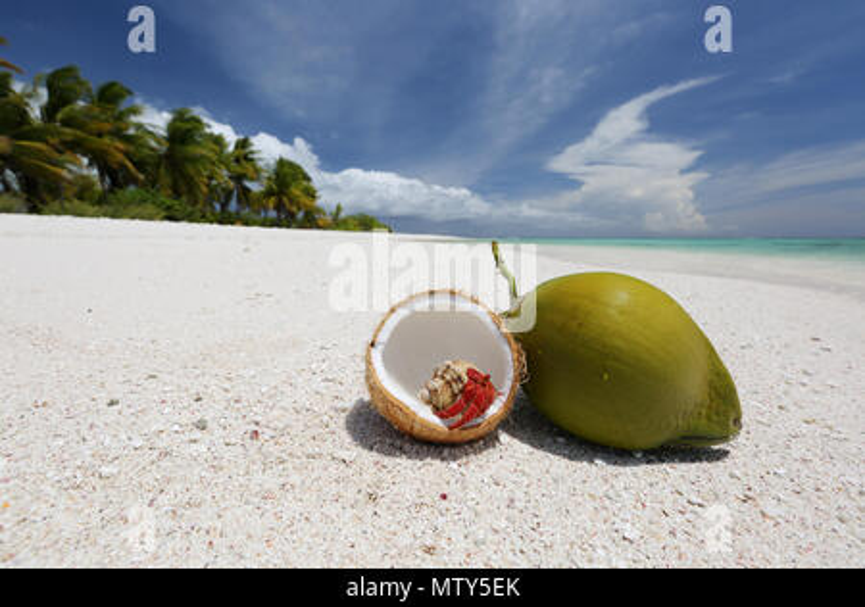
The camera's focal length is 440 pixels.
Distance between the coconut stem at (x=506, y=275) and the green coconut at (x=621, y=364) please Approximately 118 millimeters.
Where along the depth axis is the green coconut, counting from the camera? Approximately 298 millimeters.
Tell me the distance between the camera and the halved coconut shell. Approximately 380 millimeters.
